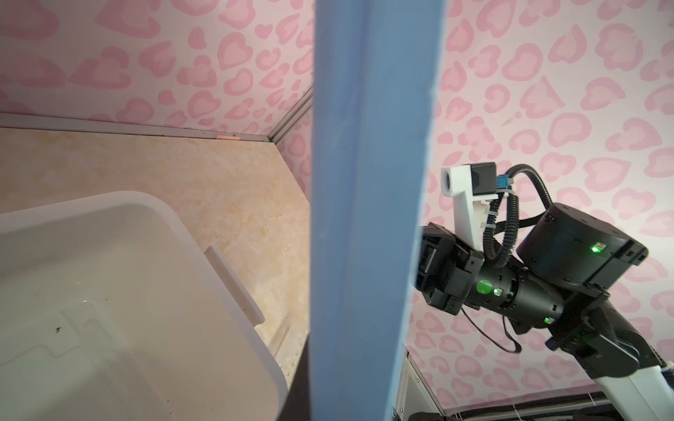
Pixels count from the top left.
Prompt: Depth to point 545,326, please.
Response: Approximately 25 cm.

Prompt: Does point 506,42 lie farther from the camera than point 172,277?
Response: Yes.

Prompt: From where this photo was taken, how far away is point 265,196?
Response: Approximately 60 cm.

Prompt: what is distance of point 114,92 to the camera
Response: Approximately 38 cm.

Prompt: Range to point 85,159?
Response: Approximately 34 cm.

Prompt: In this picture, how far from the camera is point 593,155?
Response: Approximately 51 cm.

